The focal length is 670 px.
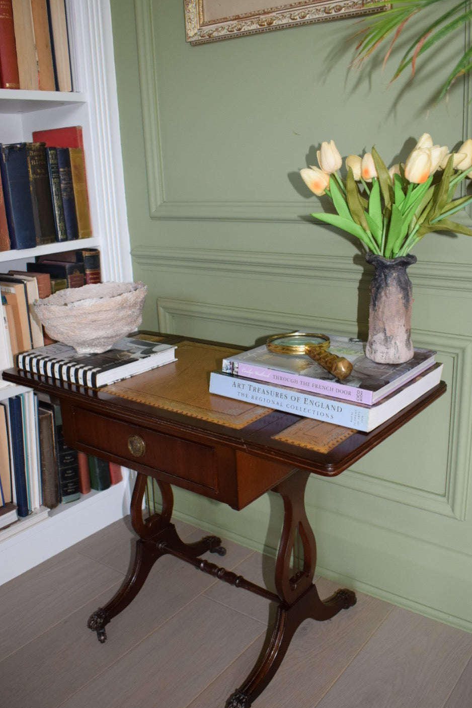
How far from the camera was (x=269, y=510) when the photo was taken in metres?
2.08

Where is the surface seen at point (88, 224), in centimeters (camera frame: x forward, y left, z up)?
(214, 47, 42)

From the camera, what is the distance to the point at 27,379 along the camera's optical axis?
1677 millimetres

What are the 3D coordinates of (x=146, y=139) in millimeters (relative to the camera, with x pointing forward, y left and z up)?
(2031, 271, 652)

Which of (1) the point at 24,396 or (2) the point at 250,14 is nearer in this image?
(2) the point at 250,14

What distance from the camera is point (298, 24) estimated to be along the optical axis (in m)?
1.63

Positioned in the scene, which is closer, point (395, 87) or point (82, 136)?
point (395, 87)

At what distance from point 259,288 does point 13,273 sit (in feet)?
2.55

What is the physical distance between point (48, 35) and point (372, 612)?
1.89 metres

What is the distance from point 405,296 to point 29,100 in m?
1.24

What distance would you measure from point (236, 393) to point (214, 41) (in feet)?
3.30

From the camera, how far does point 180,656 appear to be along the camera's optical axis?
5.62 ft

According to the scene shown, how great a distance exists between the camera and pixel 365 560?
1.90m

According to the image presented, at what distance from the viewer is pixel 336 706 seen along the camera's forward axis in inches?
59.8

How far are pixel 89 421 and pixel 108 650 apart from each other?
2.09ft

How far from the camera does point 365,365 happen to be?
1416 mm

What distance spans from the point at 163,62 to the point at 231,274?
2.11 feet

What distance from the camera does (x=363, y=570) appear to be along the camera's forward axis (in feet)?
6.26

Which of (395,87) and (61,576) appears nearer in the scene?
(395,87)

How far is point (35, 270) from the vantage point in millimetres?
2146

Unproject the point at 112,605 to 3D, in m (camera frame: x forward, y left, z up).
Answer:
(1.84, 0.34, -0.69)
